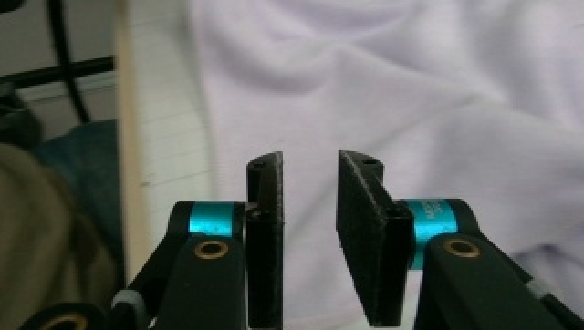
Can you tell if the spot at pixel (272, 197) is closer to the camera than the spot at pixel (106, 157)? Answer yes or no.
Yes.
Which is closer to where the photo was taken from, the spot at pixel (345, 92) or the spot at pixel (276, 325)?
The spot at pixel (276, 325).
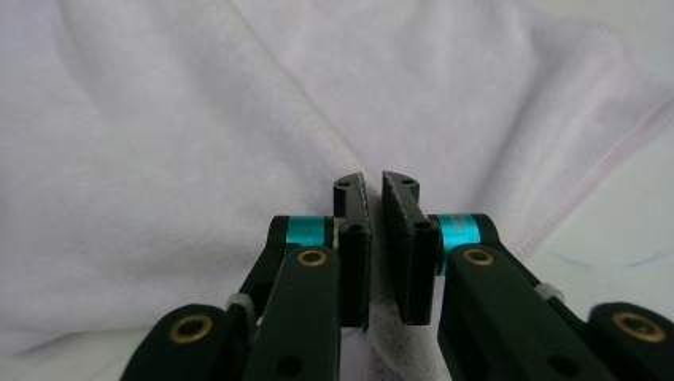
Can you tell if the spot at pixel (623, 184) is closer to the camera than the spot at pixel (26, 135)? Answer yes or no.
Yes.
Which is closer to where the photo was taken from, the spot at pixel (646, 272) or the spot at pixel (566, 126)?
The spot at pixel (646, 272).
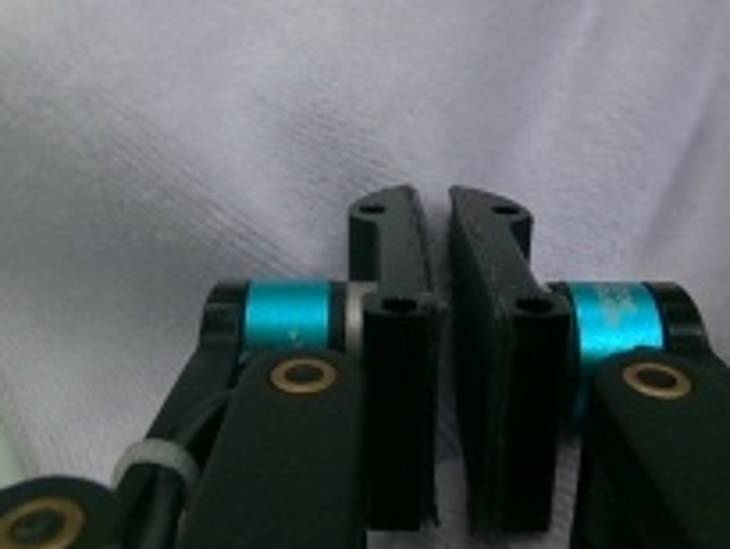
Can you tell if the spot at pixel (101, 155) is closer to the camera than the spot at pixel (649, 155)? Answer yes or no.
Yes.
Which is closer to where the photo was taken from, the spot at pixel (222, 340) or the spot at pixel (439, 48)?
The spot at pixel (222, 340).
